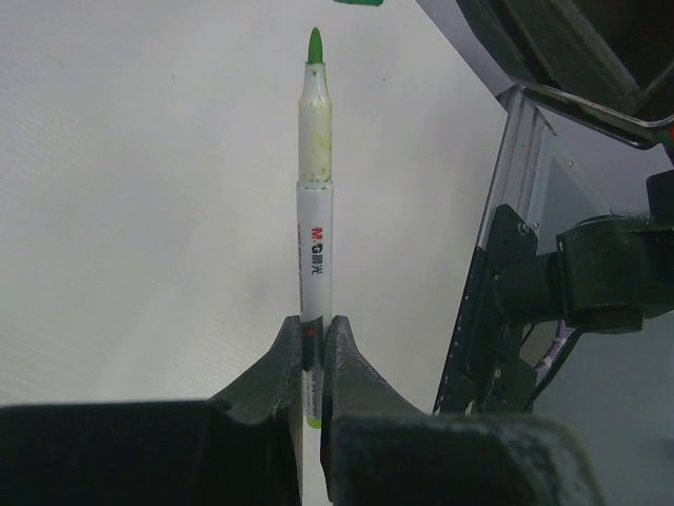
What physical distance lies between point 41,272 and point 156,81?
13.3 centimetres

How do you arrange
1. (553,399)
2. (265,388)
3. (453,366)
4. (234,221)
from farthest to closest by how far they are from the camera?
(553,399) → (453,366) → (234,221) → (265,388)

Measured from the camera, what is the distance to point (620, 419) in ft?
1.758

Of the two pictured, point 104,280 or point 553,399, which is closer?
point 104,280

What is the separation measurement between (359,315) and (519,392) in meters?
0.203

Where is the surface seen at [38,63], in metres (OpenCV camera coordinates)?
(-0.163, -0.103, 0.217)

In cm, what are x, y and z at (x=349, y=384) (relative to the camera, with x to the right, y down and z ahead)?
(0.1, 2.8, 8.9)

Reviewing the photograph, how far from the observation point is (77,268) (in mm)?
208

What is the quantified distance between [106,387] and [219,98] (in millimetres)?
192

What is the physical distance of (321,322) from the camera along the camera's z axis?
0.421 feet

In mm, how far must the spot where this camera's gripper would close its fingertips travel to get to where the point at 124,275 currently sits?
132

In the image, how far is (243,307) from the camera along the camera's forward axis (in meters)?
0.258

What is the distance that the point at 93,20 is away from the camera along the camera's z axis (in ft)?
0.782

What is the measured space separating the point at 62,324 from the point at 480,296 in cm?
33.2

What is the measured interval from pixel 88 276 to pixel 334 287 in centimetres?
15.6

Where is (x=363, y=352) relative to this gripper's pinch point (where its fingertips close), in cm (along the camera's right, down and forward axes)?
(2.4, 4.7, 15.8)

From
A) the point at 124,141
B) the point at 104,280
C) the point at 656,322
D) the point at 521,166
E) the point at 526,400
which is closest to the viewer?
the point at 104,280

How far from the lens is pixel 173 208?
0.800 ft

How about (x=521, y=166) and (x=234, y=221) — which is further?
(x=521, y=166)

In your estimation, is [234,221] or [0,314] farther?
[234,221]

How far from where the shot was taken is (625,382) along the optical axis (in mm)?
564

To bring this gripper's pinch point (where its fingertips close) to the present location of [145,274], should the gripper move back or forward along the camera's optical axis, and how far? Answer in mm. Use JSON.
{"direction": "forward", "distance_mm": 79}

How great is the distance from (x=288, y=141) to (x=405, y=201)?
12.3 centimetres

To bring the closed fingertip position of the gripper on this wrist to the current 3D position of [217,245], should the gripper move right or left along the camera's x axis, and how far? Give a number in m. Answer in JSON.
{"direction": "left", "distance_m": 0.070}

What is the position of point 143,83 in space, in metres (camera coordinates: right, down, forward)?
(-0.122, -0.106, 0.249)

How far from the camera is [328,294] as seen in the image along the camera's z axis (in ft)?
0.412

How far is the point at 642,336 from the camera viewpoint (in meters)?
0.635
